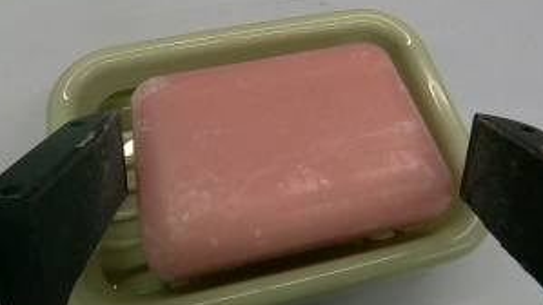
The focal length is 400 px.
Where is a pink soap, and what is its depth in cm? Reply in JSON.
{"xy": [289, 164], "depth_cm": 9.8}
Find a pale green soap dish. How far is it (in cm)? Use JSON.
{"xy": [122, 295], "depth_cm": 9.9}
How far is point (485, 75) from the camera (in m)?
0.165
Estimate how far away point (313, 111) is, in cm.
10.4
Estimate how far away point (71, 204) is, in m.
0.071
